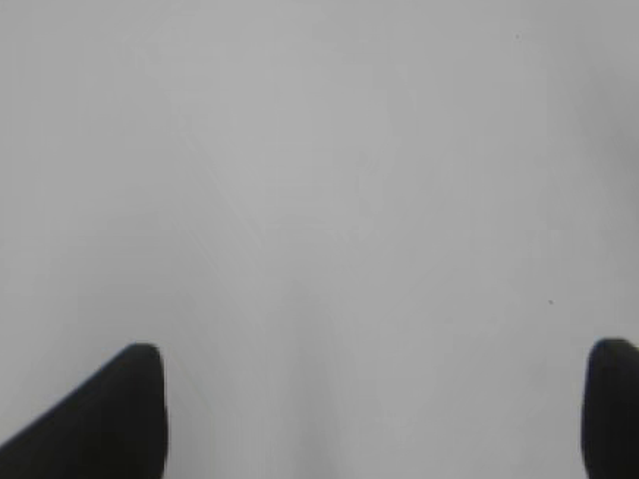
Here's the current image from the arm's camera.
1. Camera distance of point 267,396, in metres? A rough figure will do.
0.38 m
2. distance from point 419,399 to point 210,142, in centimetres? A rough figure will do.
22 cm
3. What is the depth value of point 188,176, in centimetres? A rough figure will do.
47 cm
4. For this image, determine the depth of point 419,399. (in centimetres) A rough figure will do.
38 cm
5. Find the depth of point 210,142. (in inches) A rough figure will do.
19 in
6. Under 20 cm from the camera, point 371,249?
no
